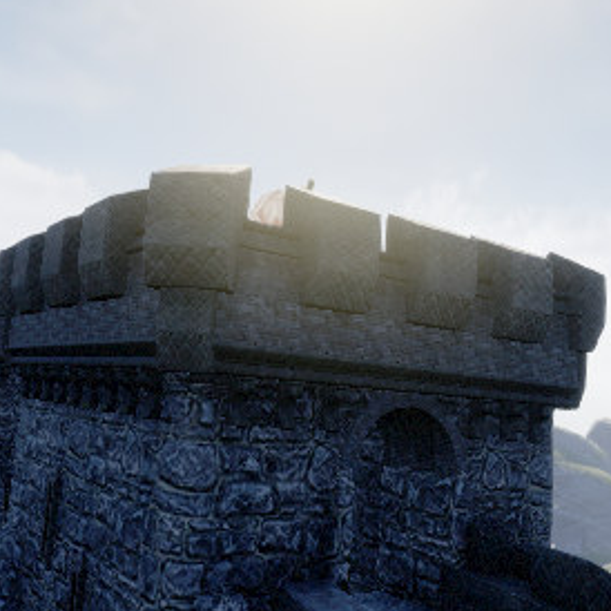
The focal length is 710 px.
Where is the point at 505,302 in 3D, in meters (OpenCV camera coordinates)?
(4.11, -0.06, 15.18)

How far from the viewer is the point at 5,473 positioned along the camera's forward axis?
28.3 m

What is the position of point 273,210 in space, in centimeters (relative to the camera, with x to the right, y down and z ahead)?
(-127, -348, 2634)

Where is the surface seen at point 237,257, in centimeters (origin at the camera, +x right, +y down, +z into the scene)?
(-114, -77, 1159)

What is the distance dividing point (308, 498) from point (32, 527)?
798cm

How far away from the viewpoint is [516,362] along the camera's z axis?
15.8 metres

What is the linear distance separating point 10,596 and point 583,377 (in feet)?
48.1

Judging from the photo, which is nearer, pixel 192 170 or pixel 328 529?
pixel 192 170

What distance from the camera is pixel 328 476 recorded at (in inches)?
517

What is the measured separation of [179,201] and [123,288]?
102 inches

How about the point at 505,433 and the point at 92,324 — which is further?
the point at 505,433

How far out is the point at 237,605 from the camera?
455 inches

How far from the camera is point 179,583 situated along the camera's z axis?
11.3 metres

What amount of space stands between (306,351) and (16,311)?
404 inches

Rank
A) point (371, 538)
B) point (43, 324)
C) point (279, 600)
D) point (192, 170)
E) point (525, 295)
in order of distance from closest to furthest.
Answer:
1. point (192, 170)
2. point (279, 600)
3. point (525, 295)
4. point (43, 324)
5. point (371, 538)

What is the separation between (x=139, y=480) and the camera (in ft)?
40.9

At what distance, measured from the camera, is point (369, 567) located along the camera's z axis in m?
19.0

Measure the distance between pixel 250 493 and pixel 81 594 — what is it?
4.52m

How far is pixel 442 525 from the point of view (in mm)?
15174

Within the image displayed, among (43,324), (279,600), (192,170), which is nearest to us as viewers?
(192,170)

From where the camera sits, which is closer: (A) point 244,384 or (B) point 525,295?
(A) point 244,384

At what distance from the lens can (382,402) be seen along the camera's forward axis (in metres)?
13.9

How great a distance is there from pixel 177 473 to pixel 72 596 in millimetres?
4674
